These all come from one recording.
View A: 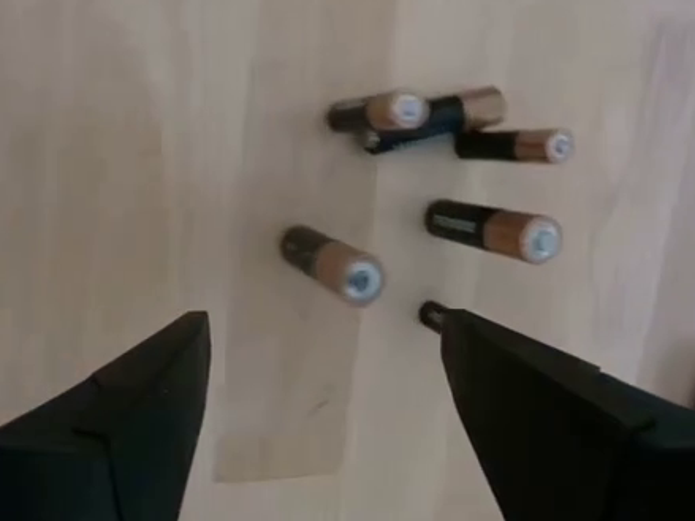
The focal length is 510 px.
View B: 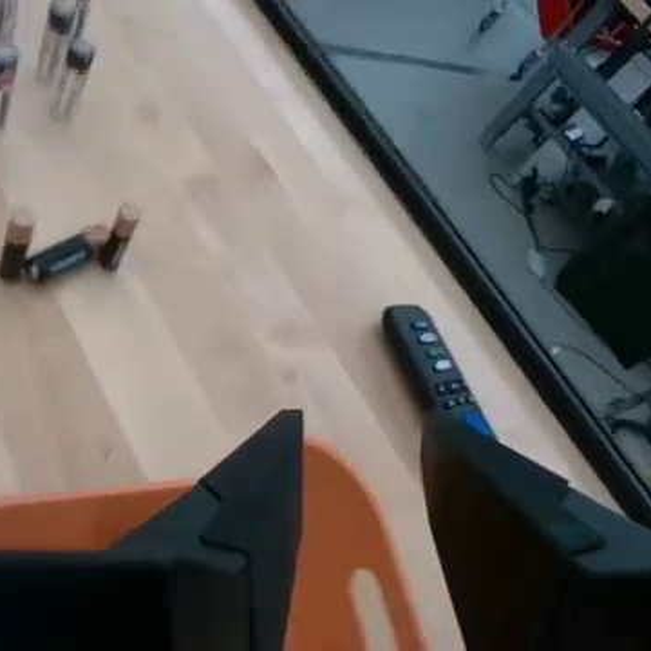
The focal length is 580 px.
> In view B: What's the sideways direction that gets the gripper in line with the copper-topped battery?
Left
